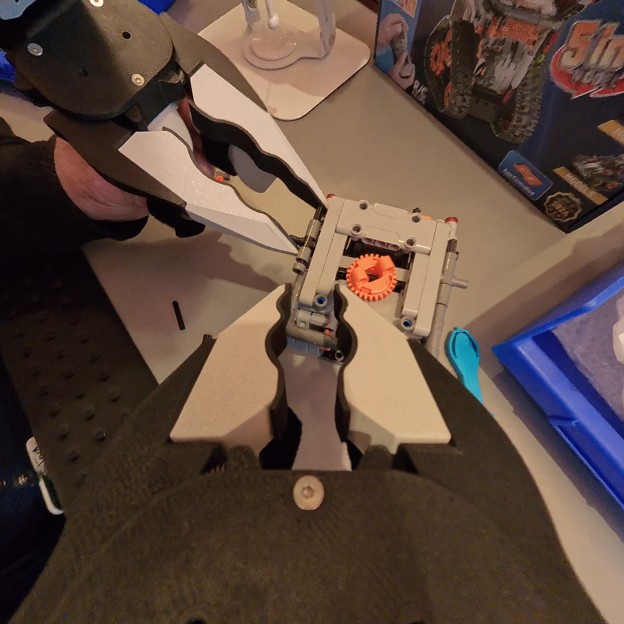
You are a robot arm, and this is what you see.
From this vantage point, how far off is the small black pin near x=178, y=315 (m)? About 0.257 meters.
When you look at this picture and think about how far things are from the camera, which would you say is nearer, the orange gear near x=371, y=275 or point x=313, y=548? Point x=313, y=548.
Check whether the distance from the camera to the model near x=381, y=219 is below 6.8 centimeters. No.
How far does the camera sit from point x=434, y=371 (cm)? About 8.1 centimeters.
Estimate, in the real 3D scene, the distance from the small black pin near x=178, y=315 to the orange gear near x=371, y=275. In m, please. About 0.196 meters.
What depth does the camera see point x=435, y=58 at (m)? About 0.274 meters.
